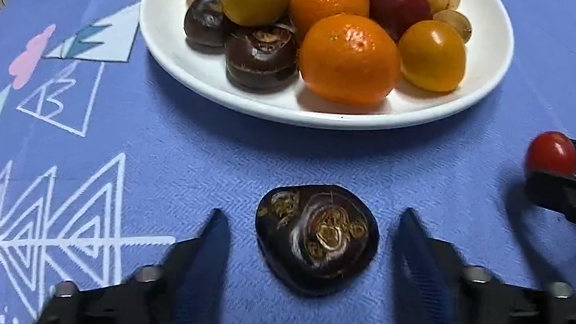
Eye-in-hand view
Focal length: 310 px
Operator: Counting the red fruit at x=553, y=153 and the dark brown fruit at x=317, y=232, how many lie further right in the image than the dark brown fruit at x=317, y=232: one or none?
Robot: one
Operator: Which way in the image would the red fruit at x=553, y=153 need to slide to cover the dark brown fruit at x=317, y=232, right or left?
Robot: left
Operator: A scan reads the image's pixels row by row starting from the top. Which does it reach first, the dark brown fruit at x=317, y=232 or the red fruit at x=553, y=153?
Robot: the red fruit
